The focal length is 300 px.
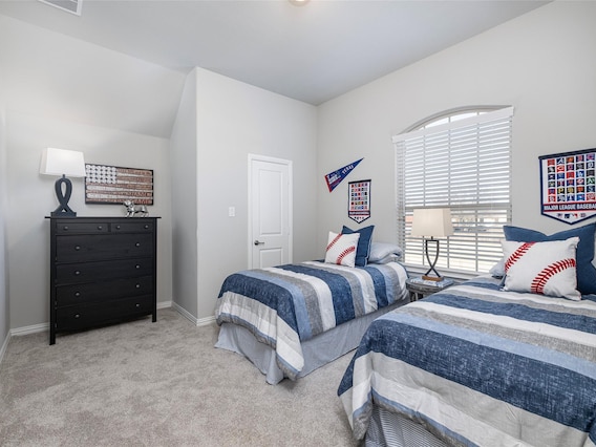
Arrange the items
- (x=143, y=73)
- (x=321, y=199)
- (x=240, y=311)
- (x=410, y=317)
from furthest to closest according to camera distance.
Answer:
1. (x=321, y=199)
2. (x=143, y=73)
3. (x=240, y=311)
4. (x=410, y=317)

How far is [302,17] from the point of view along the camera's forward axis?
2.51 metres

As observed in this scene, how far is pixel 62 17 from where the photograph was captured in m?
2.50

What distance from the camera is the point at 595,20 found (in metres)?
2.19

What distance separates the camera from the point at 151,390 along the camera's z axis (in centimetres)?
205

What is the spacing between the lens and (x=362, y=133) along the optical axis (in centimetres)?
382

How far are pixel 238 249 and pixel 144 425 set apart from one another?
213cm

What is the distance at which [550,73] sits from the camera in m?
2.40

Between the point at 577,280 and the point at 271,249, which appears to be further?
the point at 271,249

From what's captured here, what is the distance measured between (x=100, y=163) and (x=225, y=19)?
2.25 metres

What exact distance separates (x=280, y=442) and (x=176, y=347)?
5.09 ft

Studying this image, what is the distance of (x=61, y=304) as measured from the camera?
9.36 ft

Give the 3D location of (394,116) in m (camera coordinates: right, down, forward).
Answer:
(1.12, -1.24, 3.46)

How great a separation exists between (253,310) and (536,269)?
1.97 m

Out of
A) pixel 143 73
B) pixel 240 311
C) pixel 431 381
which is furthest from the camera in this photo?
pixel 143 73

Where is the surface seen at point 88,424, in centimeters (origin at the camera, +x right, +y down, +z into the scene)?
(-122, 117, 171)

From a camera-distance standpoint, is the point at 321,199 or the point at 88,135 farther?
the point at 321,199

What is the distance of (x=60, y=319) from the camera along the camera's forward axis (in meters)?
2.85

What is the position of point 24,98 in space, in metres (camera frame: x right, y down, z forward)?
(-2.78, -1.28, 2.99)

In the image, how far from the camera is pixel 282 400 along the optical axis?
1.94 meters

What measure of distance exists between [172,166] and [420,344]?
12.2 ft

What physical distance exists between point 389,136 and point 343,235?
131 cm

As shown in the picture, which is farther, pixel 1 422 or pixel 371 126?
pixel 371 126
